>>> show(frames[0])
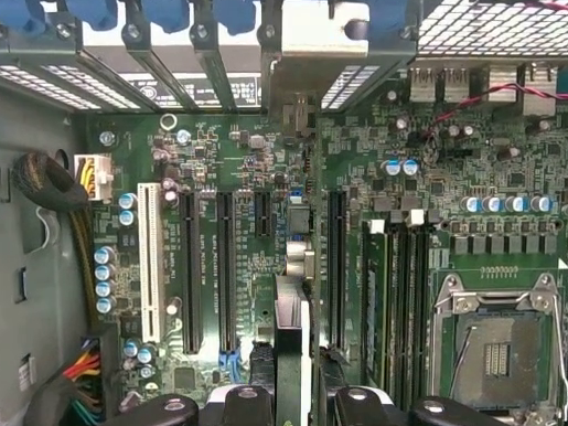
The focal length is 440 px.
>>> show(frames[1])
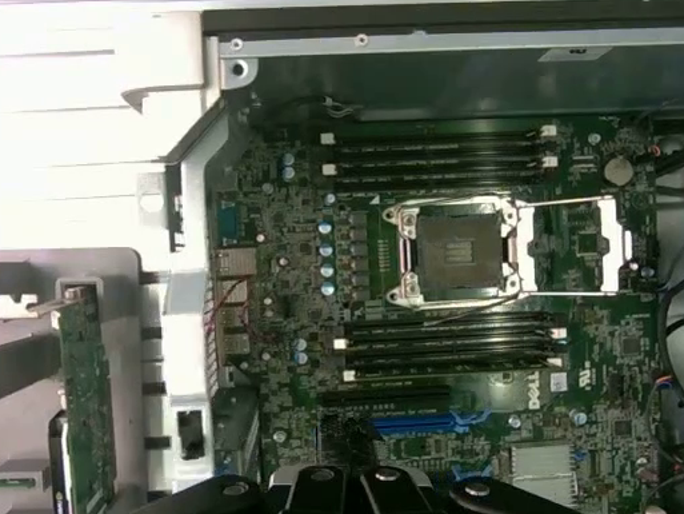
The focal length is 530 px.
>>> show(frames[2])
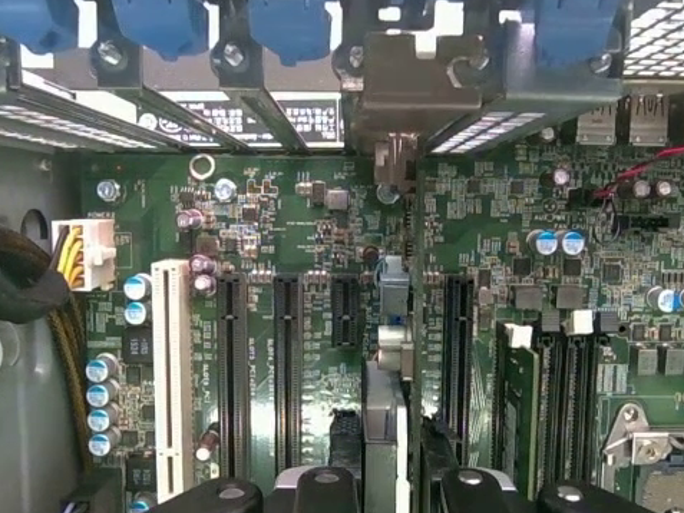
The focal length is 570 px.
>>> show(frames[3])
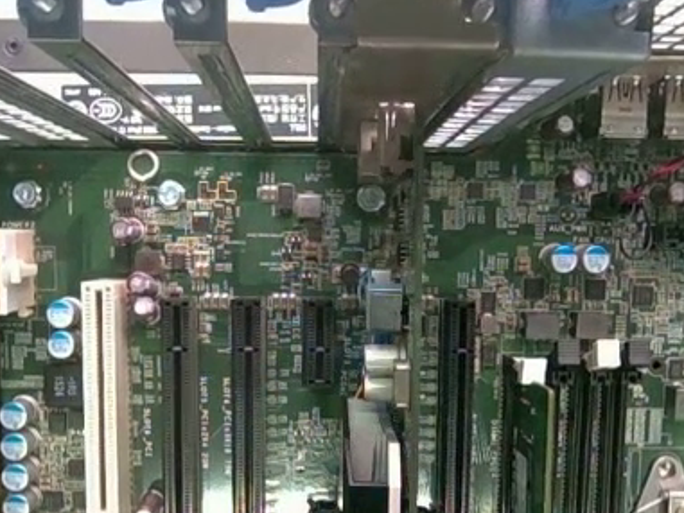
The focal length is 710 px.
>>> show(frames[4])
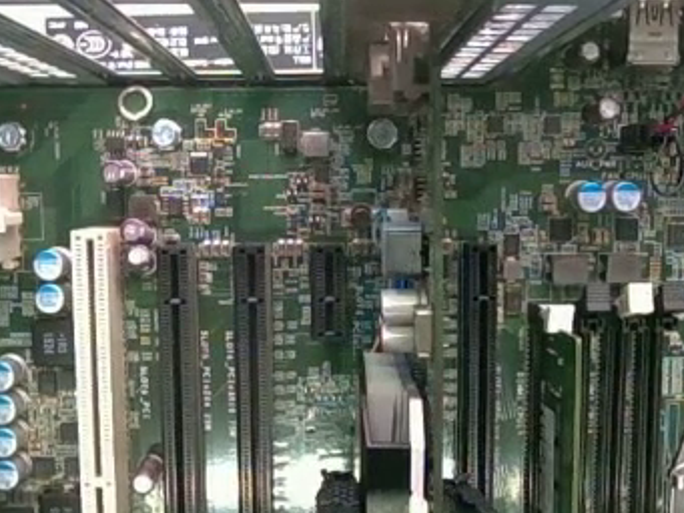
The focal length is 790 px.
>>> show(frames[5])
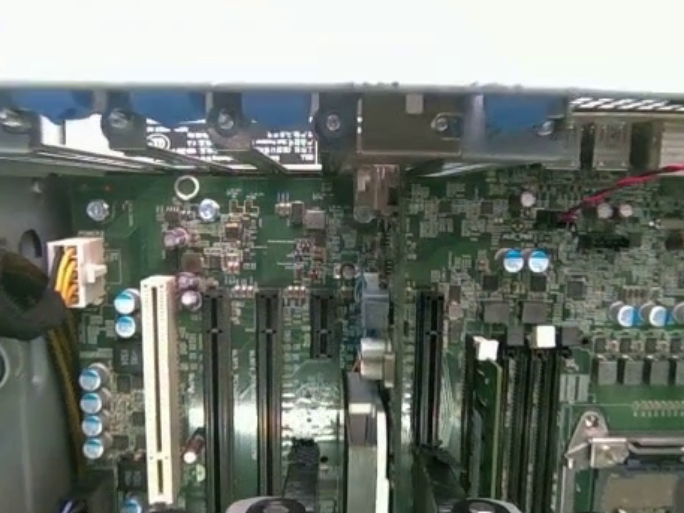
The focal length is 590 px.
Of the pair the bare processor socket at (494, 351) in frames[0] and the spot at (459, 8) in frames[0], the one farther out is the bare processor socket at (494, 351) in frames[0].
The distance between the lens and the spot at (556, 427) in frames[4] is 205 millimetres.
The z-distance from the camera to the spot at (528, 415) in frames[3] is 192 millimetres.
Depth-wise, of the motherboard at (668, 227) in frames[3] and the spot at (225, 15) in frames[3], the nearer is the spot at (225, 15) in frames[3].
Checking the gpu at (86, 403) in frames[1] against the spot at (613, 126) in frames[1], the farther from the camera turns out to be the spot at (613, 126) in frames[1].
